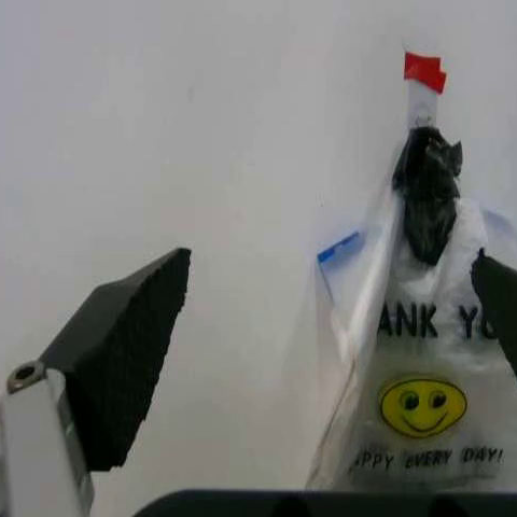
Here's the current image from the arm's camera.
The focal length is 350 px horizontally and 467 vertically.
What is the maximum extent of the yellow smiley?
[A] 4.4 in [B] 45.4 in [C] 20.8 in [D] 9.6 in
=> A
